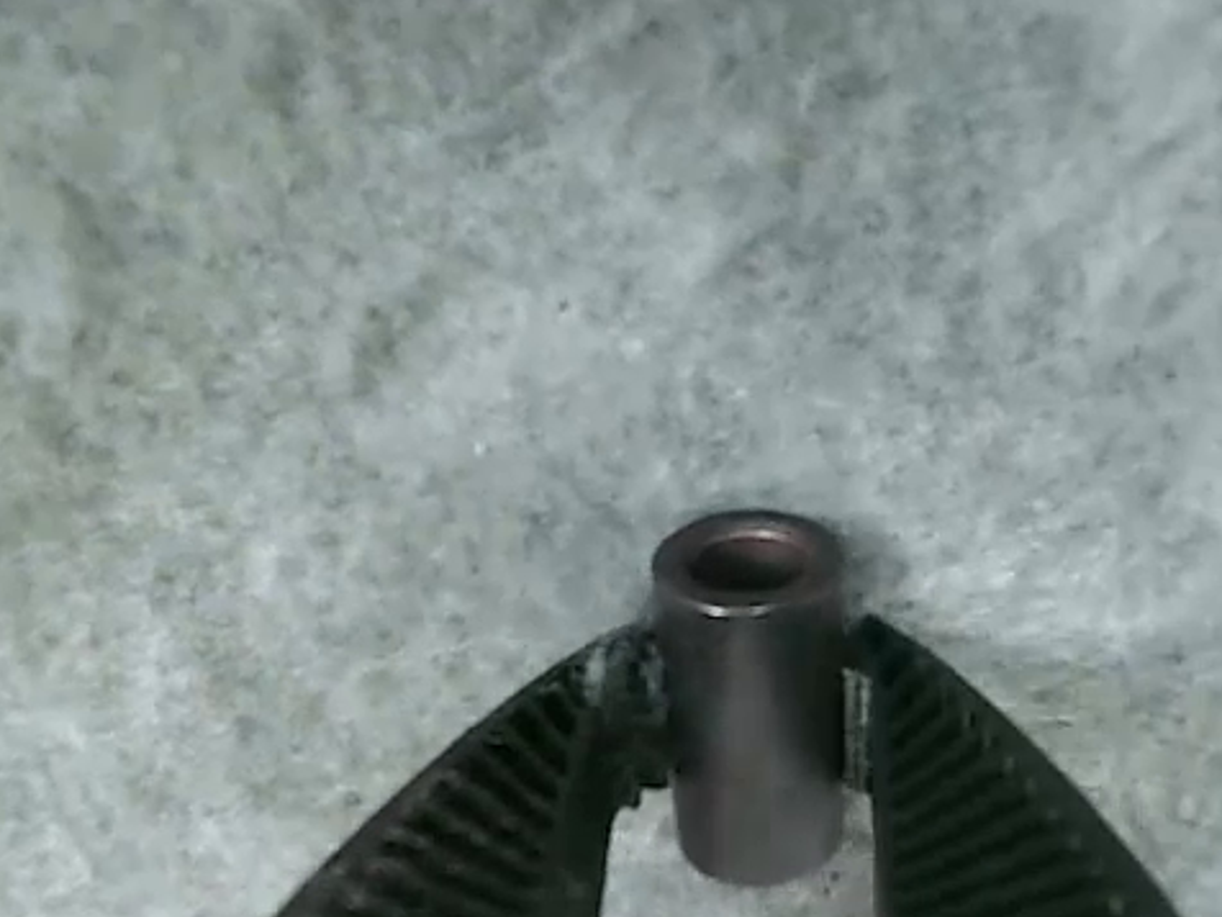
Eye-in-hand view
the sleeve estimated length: 0.04 meters
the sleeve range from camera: 0.11 meters
